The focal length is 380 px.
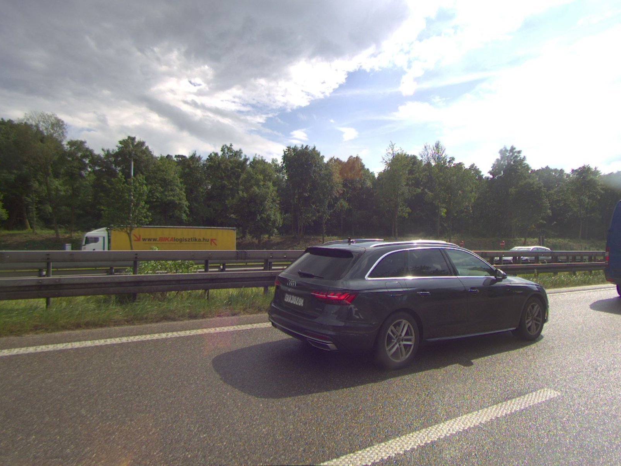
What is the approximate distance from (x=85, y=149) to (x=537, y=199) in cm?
7404

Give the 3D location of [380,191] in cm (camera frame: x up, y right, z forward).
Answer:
(674, 1178, 6480)

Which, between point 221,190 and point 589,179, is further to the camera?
point 589,179

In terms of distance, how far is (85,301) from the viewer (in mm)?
6296

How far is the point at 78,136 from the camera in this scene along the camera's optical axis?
53743 mm

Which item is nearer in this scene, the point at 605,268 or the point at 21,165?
the point at 605,268

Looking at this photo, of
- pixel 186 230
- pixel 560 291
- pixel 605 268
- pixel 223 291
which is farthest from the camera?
pixel 186 230

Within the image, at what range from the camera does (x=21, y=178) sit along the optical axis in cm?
5856

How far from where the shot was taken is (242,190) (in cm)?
5082

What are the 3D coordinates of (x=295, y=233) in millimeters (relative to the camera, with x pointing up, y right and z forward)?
(-30, -2617, 67459)

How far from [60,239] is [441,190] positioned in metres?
59.4

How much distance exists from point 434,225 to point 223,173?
41.6m

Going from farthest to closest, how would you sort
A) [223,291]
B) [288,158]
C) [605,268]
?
1. [288,158]
2. [605,268]
3. [223,291]

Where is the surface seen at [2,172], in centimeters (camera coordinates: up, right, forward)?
(817, -4325, 5256)

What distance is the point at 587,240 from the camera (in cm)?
7596

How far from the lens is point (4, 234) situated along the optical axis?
51.4 metres

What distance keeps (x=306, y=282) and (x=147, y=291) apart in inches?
179

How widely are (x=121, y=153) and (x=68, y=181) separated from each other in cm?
785

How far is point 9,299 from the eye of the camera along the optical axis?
6470 millimetres

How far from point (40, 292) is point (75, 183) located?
188 feet

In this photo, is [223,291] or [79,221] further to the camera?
[79,221]

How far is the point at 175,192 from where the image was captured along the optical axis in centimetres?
5183

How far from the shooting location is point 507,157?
79371 millimetres
